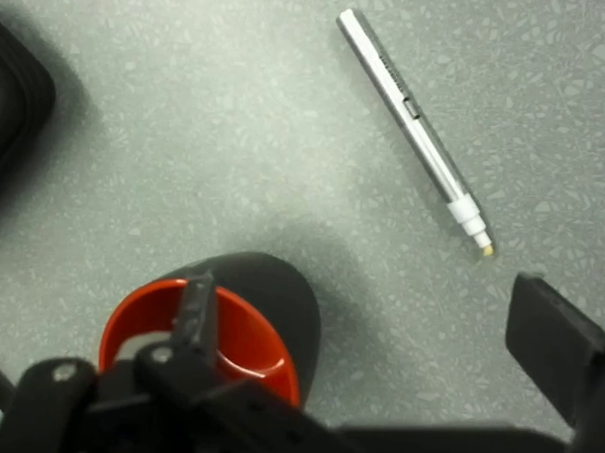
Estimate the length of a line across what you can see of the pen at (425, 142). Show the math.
Actual size ≈ 13.3 cm
Endpoints: (346, 11), (492, 254)
Apparent size = √((492 - 346)² + (254 - 11)²) = 283 px
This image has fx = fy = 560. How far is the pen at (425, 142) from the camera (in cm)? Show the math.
Depth = focal length × actual size / apparent size = 560 × 13.3 / 283 = 26.3 cm
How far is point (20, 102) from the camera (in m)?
0.280
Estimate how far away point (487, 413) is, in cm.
27.8
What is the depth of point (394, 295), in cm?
28.1
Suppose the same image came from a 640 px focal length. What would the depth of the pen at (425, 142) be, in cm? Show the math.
Depth = focal length × actual size / apparent size = 640 × 13.3 / 283 = 30.1 cm
